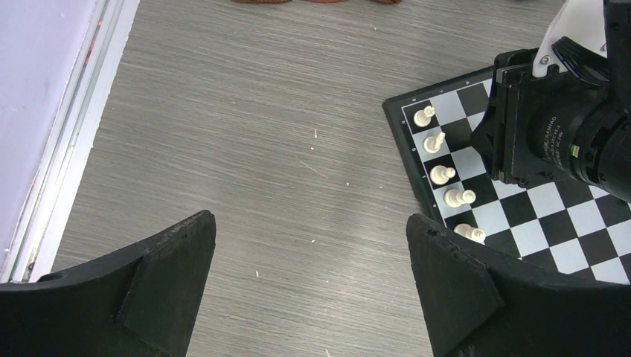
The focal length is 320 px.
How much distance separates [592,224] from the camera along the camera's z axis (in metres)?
0.335

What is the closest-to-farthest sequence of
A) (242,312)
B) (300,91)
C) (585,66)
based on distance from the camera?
(585,66) → (242,312) → (300,91)

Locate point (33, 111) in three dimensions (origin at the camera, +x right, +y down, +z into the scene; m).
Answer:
(-0.321, -0.078, 0.362)

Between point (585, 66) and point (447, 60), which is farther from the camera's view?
point (447, 60)

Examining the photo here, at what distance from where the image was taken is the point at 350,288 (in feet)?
1.132

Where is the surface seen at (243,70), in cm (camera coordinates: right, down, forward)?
(-8.3, -12.8, 37.2)

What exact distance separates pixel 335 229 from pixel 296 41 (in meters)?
0.222

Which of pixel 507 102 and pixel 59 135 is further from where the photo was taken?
pixel 59 135

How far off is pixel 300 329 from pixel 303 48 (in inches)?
12.38

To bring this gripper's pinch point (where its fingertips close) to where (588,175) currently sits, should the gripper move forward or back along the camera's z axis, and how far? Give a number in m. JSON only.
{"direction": "forward", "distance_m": 0.034}

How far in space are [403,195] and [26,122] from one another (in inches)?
16.90

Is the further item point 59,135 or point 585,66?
point 59,135

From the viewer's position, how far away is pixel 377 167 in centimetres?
35.9

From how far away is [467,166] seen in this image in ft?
1.123

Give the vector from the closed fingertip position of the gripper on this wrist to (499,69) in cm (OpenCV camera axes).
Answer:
(12.7, -9.3, 6.7)

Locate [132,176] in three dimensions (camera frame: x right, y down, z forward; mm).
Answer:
(-206, -4, 359)

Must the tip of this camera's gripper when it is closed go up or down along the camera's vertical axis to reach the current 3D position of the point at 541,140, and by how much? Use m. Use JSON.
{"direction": "up", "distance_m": 0.044}

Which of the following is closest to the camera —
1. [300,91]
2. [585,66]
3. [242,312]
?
[585,66]

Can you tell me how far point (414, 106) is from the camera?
35.0cm

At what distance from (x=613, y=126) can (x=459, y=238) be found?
0.135m

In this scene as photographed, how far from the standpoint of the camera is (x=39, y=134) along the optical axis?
370mm

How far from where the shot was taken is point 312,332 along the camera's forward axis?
34.0cm

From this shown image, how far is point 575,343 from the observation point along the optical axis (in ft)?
0.184

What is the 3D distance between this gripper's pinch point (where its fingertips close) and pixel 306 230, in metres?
0.206

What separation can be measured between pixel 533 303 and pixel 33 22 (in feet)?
1.566

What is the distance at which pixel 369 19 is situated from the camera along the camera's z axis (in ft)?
1.242

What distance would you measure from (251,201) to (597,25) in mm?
314
